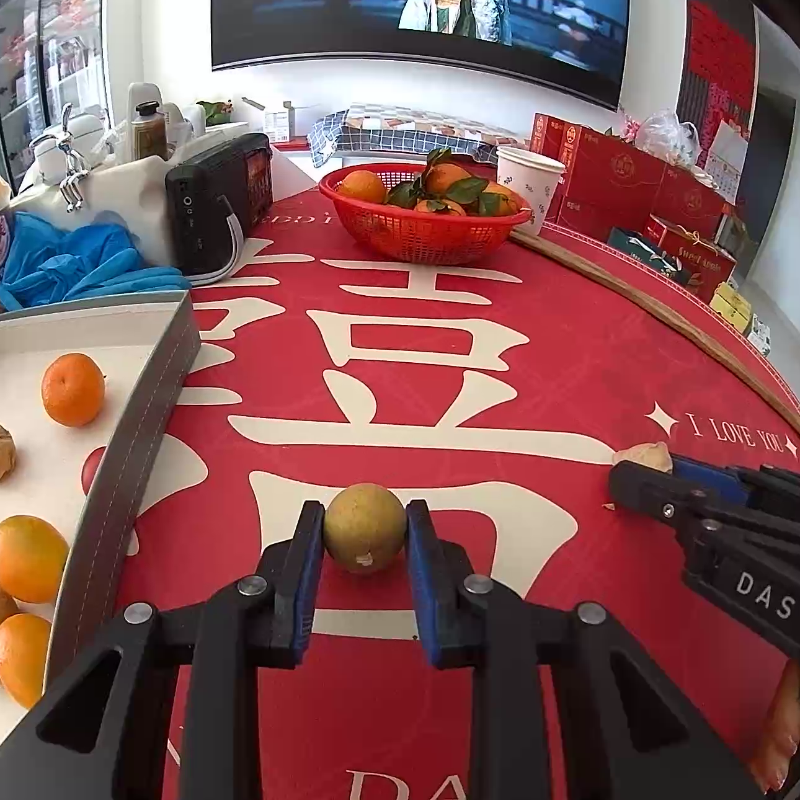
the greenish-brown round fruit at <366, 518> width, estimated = 0.024 m
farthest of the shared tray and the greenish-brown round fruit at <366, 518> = the shared tray
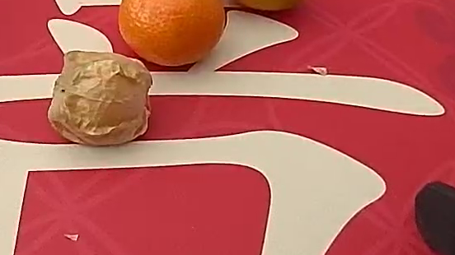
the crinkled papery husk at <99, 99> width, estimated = 0.027 m
